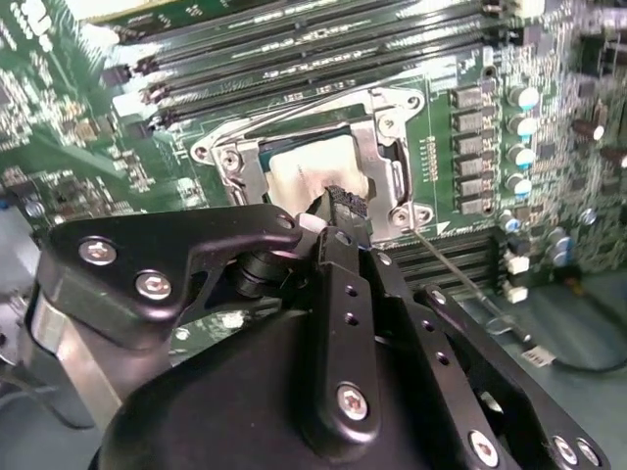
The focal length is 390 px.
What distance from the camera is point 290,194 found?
0.578ft

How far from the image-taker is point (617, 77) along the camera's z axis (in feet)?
0.527

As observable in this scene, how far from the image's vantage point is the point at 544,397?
0.091 meters

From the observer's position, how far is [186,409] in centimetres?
5.5

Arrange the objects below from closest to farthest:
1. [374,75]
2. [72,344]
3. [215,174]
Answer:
[72,344] → [374,75] → [215,174]

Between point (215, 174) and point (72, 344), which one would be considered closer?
point (72, 344)

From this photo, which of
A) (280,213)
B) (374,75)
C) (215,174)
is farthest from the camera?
(215,174)

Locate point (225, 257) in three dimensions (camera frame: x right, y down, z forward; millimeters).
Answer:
(-21, 6, 95)

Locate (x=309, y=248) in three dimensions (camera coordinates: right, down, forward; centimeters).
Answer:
(-0.1, 0.5, 11.8)

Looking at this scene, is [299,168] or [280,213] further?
[299,168]

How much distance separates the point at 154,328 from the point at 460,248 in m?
0.171

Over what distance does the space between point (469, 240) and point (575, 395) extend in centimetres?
8.2

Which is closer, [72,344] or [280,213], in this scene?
[72,344]

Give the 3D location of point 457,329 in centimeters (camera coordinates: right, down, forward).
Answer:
(4.0, 2.6, 10.6)

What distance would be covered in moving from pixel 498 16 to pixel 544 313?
0.149 m

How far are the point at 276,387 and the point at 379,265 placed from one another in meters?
0.062

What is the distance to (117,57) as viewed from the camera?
0.150 meters

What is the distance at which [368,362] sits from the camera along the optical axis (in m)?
0.072

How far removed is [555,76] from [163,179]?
6.93 inches

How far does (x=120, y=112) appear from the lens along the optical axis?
0.144 m

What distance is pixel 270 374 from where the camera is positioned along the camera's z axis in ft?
0.224

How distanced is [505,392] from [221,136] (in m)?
0.139

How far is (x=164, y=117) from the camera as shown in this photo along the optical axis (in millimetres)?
157
